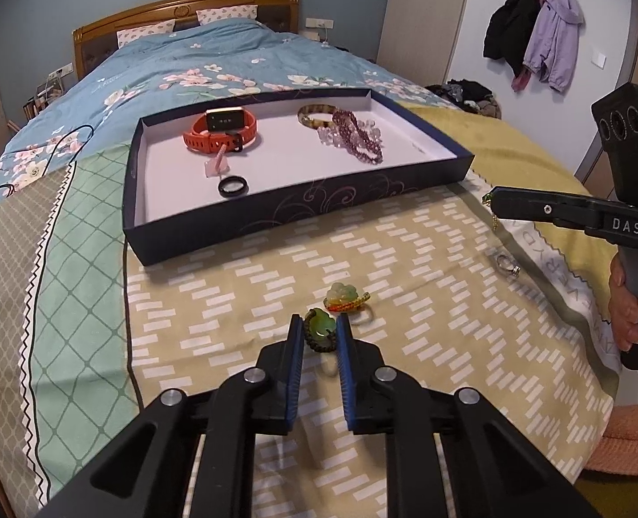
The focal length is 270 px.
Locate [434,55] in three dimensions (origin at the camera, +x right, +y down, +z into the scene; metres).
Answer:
(0.892, -1.552, 1.525)

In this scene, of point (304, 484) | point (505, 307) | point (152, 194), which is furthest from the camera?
point (152, 194)

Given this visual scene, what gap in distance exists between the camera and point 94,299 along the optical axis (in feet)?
0.40

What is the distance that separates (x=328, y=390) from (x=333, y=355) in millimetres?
18

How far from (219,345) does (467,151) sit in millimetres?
269

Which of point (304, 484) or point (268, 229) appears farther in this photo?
point (268, 229)

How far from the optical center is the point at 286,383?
0.08m

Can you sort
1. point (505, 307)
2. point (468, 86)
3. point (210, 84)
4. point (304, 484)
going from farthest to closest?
point (468, 86)
point (210, 84)
point (505, 307)
point (304, 484)

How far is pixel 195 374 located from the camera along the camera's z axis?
11.0 centimetres

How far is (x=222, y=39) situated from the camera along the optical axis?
116.2 cm

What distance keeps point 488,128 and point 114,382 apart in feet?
1.92

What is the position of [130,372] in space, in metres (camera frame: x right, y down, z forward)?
(-0.092, 0.056, 0.102)

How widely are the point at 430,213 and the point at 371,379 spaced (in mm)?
164

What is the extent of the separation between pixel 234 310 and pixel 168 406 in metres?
0.08

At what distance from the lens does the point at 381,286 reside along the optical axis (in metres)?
0.16

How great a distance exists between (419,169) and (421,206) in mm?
31

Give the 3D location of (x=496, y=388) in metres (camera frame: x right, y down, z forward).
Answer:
(0.100, 0.074, 0.118)

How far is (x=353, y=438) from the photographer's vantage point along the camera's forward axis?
10.1cm

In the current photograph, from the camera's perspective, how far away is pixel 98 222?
15.9cm

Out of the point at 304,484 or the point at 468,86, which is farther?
the point at 468,86

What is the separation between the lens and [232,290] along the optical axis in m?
0.14

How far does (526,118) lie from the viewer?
1116mm

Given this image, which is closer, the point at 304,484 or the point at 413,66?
the point at 304,484
